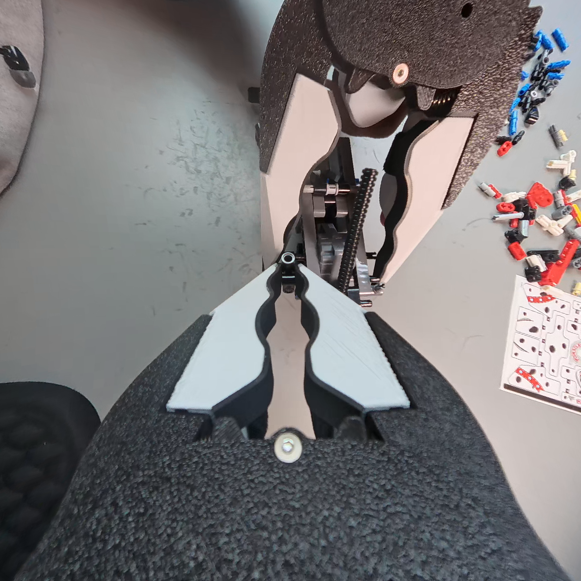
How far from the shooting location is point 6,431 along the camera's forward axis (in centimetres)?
14.6

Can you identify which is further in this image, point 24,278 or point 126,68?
point 126,68

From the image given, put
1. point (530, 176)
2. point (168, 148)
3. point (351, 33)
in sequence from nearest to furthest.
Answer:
point (351, 33) < point (168, 148) < point (530, 176)

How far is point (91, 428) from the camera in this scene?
0.162 m

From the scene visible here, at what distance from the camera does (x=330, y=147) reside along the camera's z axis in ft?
0.373

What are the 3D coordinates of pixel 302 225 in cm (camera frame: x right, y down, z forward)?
(0.8, -4.2, 15.9)

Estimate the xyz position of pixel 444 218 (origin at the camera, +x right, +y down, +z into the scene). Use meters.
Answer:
(0.143, -0.067, 0.226)

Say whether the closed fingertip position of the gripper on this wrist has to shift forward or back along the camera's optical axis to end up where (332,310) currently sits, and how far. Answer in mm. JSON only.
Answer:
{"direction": "back", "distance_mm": 55}

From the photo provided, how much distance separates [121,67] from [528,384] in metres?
0.442

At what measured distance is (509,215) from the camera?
228mm

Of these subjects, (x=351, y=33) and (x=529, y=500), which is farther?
(x=529, y=500)

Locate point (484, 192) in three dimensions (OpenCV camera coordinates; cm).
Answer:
(18.6, -9.4, 23.4)

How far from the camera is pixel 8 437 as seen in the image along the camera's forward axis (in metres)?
0.146

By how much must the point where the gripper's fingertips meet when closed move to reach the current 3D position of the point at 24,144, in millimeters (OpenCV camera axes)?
(-199, -95, 30)

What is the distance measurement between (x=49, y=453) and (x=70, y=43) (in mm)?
303

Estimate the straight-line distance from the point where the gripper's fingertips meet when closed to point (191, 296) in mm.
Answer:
87

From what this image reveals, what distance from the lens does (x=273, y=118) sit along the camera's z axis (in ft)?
0.354

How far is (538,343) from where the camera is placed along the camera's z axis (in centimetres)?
22.4

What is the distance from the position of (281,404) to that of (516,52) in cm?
22.4

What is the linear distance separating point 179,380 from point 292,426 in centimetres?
14.6

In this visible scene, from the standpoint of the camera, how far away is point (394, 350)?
3.15 inches

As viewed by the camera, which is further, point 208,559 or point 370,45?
point 370,45

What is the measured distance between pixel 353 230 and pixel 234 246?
0.342 feet

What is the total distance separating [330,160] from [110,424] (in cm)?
17.9

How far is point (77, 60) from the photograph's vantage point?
0.643ft

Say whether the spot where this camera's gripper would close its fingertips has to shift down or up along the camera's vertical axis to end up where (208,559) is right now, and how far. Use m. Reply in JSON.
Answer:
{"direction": "down", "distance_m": 0.056}

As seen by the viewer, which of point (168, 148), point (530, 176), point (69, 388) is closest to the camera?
point (69, 388)
